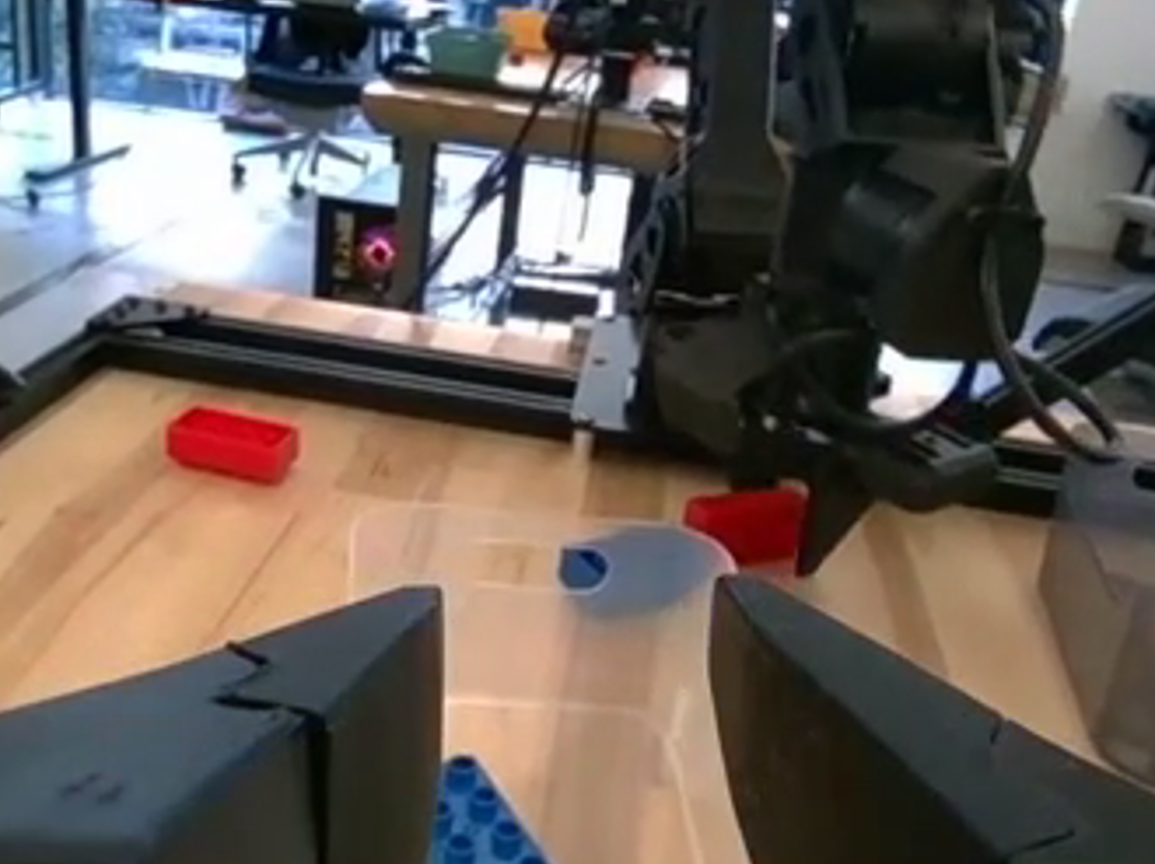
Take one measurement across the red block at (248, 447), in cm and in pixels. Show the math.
Actual span ≈ 7.2 cm
Edge pixels: (168, 430), (295, 457)
Span in pixels = √((295 - 168)² + (457 - 430)²) = 130 px
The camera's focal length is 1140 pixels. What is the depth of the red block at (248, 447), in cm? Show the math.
Distance from the camera = focal length · actual span / span in pixels = 1140 · 7.2 / 130 = 63.1 cm
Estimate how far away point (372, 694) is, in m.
0.079
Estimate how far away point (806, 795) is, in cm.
8.1
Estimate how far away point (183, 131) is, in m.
4.549
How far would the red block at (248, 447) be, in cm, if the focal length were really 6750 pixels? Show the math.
Distance from the camera = focal length · actual span / span in pixels = 6750 · 7.2 / 130 = 373.8 cm
